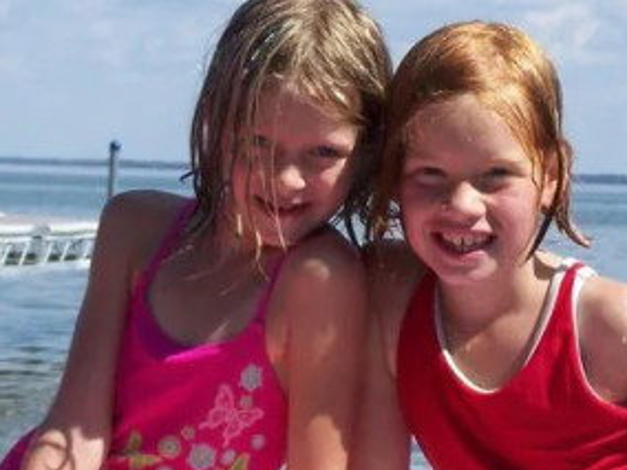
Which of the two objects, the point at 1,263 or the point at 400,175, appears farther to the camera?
the point at 1,263

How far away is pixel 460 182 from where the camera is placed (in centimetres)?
300

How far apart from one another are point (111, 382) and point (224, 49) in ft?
2.06

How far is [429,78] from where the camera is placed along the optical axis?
303cm

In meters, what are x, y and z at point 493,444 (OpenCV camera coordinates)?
(0.30, 0.35, 3.10)

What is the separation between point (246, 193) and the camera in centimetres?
320

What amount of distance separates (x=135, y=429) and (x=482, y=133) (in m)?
0.86

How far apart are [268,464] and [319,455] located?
0.87 ft

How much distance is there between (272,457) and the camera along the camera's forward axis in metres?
3.37

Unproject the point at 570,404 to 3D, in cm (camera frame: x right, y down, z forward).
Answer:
(42, 28, 304)

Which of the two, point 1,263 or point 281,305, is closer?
point 281,305

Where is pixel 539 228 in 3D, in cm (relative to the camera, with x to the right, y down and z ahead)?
(38, -1, 311)

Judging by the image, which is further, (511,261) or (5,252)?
(5,252)

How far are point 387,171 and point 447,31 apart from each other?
252mm

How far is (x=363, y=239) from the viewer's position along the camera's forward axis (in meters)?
3.35

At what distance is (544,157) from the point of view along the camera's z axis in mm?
3046

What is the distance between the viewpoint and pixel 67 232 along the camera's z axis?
52.3ft

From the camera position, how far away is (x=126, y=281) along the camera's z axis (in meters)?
3.41

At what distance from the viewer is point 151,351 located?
3335 millimetres

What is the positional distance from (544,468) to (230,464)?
0.59 metres

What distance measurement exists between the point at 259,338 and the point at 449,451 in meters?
0.38
